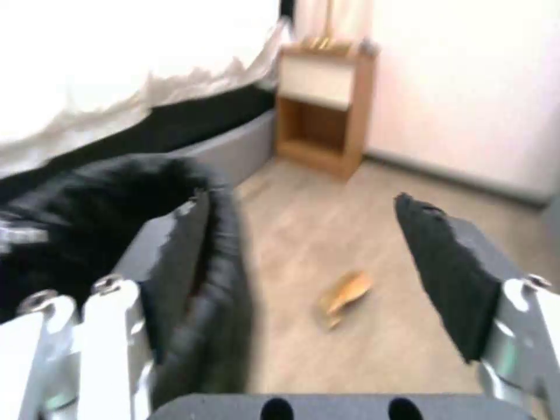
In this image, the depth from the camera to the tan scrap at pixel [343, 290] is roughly 0.77 meters.
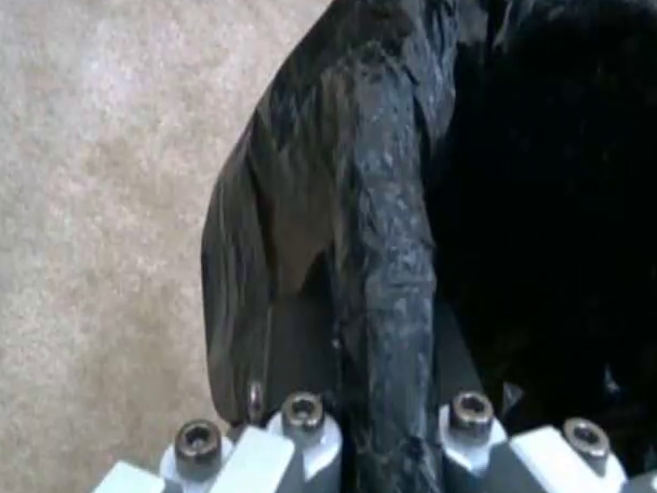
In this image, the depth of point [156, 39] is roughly 0.66 meters.
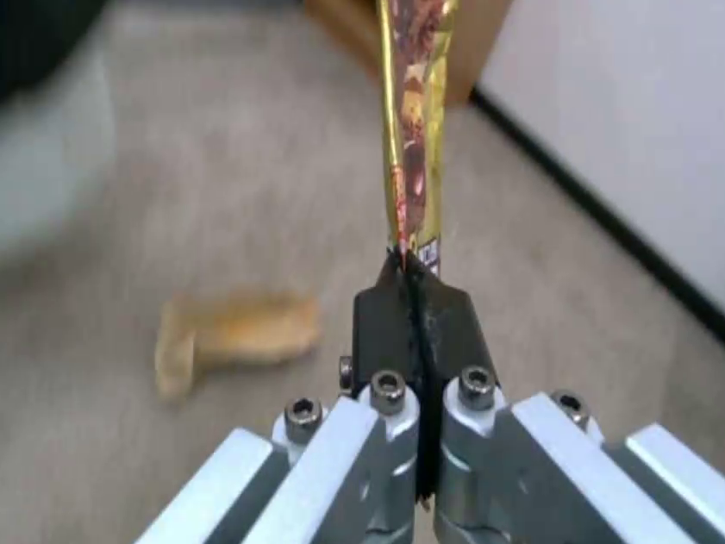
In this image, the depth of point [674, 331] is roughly 0.76 meters.
